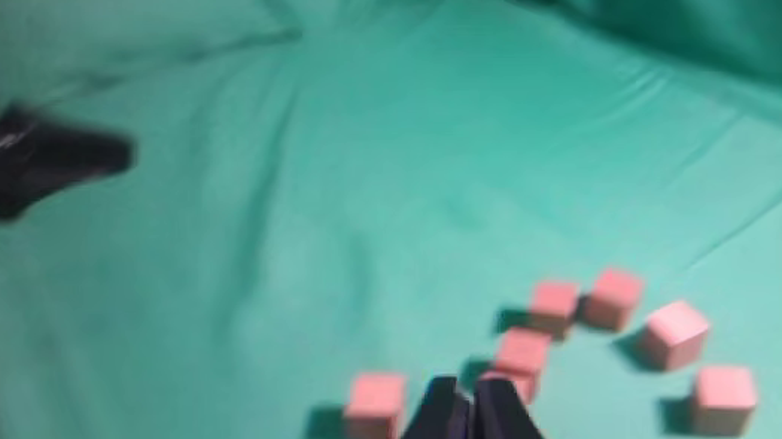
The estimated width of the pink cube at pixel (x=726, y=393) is 3.7 centimetres.
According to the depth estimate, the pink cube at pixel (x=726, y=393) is 44.6 centimetres from the camera.
